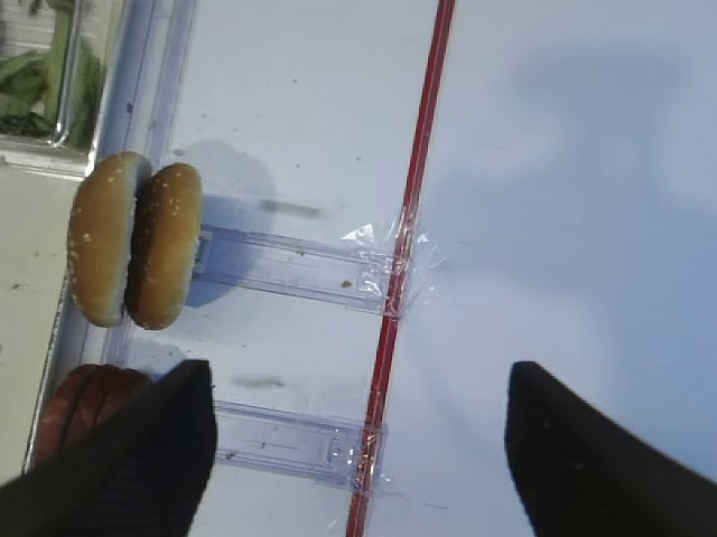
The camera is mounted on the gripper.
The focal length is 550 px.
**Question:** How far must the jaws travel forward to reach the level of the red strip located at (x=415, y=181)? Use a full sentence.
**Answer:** Only counting the approach direction, the red strip located at (x=415, y=181) is forward of the fingertip plane by 24.8 centimetres.

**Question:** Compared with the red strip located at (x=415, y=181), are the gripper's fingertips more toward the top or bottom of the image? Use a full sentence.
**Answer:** The gripper's fingertips are closer to the bottom edge than the red strip located at (x=415, y=181).

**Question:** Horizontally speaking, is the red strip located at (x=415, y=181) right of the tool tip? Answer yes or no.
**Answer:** yes

